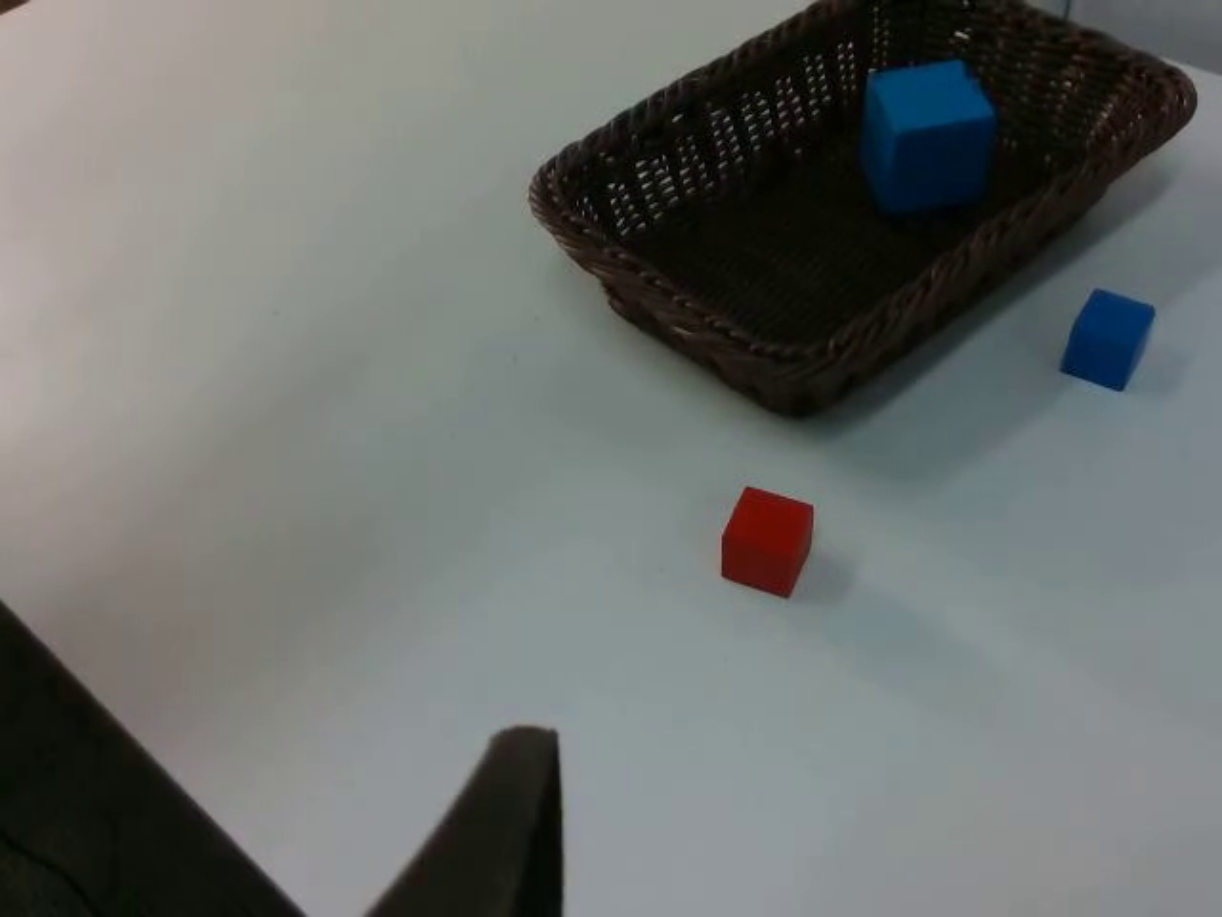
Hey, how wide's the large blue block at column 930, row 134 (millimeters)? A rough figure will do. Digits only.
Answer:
67
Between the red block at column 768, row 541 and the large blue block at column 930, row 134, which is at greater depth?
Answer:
large blue block
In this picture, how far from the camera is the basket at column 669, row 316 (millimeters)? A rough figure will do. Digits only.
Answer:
503
